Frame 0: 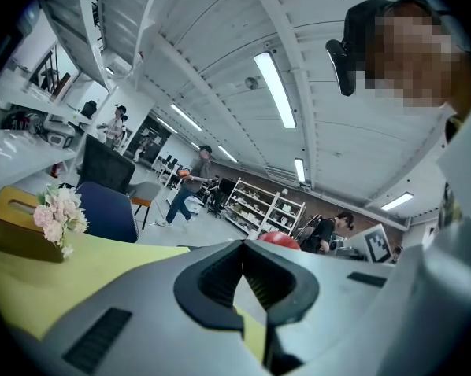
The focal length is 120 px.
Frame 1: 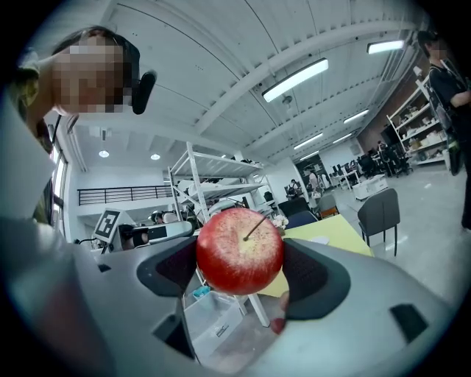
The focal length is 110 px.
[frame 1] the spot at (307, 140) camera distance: 12.2 ft
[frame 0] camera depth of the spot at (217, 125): 12.3 ft
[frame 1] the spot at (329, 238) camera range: 1.8 ft
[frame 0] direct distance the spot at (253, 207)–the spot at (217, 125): 11.0 ft
